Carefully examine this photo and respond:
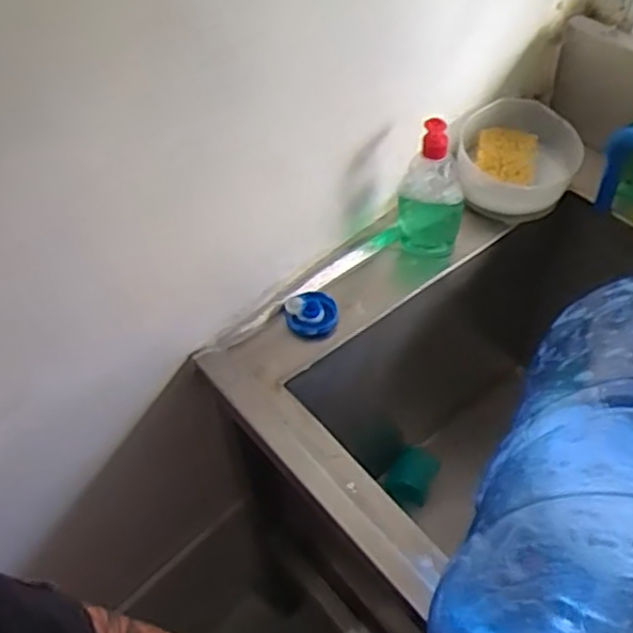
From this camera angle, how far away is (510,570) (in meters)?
0.40

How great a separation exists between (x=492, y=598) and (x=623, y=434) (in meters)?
0.13

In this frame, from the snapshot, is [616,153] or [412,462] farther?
[412,462]

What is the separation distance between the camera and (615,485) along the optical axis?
0.40 m

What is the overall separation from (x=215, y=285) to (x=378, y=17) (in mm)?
303

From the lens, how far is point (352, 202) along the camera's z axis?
2.620 ft

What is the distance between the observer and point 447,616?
0.43m

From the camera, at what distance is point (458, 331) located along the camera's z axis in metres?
0.93

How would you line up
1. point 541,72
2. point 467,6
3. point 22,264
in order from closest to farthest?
1. point 22,264
2. point 467,6
3. point 541,72

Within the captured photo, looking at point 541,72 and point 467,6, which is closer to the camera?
point 467,6

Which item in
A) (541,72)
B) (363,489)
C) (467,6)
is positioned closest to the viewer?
(363,489)

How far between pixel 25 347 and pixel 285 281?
0.30 meters

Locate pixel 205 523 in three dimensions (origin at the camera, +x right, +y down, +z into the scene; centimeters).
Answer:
(-15.3, 28.6, 99.0)

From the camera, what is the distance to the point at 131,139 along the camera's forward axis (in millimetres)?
529

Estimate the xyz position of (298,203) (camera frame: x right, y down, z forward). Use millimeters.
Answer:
(-18, -115, 728)

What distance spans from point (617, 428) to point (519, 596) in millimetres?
122

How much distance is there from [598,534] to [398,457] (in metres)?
0.65

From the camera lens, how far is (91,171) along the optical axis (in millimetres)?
526

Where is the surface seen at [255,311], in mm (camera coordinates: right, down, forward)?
(-65, -6, 769)

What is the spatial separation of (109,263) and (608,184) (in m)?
0.58

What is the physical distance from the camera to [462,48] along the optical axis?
2.497ft

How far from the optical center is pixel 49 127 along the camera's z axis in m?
0.49

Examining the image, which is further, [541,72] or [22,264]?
[541,72]
